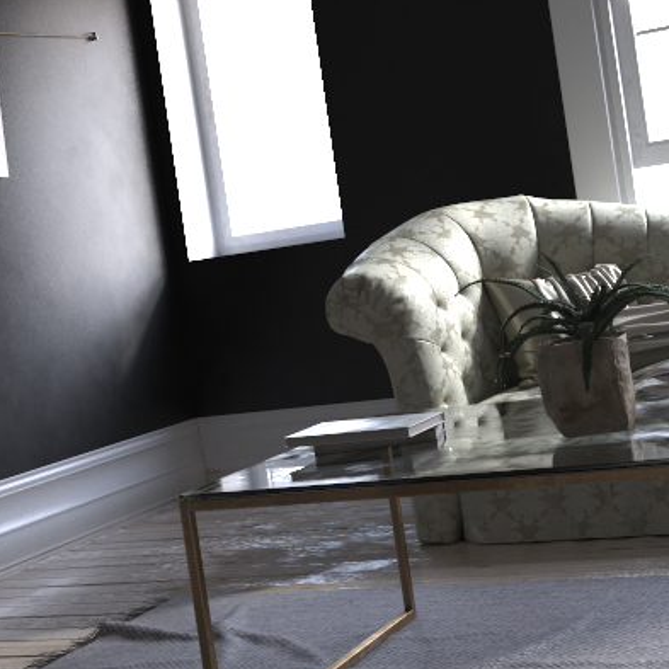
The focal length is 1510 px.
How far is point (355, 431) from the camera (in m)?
3.406
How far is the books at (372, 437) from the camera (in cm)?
347.6
